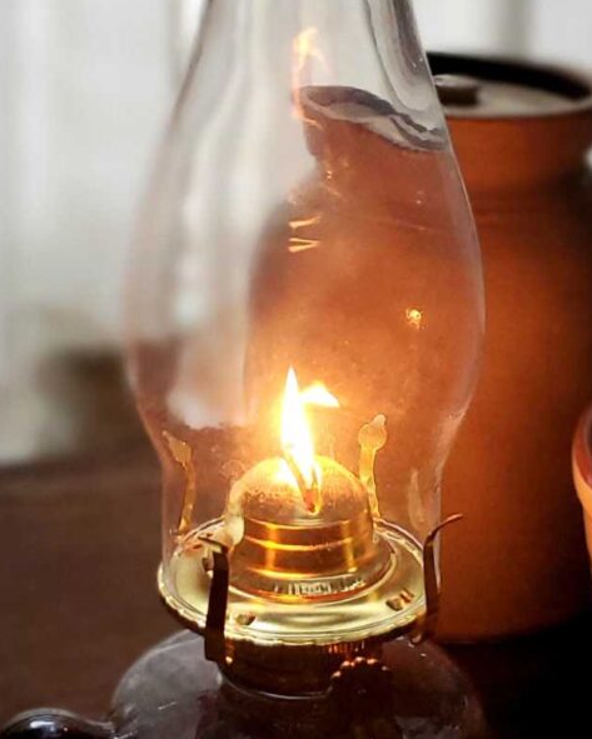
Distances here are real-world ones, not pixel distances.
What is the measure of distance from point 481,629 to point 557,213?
0.45 feet

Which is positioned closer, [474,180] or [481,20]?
[474,180]

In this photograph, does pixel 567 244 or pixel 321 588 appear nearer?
pixel 321 588

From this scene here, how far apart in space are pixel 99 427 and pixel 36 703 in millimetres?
512

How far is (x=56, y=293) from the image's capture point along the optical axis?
94cm

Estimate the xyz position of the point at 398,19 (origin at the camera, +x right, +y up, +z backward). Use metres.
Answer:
(0.03, 0.09, -0.40)

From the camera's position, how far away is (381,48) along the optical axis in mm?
409

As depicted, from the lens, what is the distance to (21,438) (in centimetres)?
98

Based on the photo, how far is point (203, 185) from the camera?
86cm

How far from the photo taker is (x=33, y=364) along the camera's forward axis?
96 centimetres

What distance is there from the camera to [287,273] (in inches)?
18.1

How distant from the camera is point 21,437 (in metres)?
0.98

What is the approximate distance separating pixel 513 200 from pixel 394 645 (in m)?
0.15

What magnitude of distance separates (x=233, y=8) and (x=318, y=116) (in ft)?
0.13

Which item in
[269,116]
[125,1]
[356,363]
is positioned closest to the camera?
[356,363]

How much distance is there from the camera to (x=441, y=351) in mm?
424

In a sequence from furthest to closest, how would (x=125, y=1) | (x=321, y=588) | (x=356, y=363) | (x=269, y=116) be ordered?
1. (x=125, y=1)
2. (x=269, y=116)
3. (x=356, y=363)
4. (x=321, y=588)

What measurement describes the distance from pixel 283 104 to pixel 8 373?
52 centimetres

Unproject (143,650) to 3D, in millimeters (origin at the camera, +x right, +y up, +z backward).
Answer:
(-50, -92, -508)

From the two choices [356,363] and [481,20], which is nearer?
[356,363]

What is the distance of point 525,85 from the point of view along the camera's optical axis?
530mm

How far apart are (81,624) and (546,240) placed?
20cm

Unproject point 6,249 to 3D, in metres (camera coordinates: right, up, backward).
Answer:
(-0.17, 0.07, -0.91)
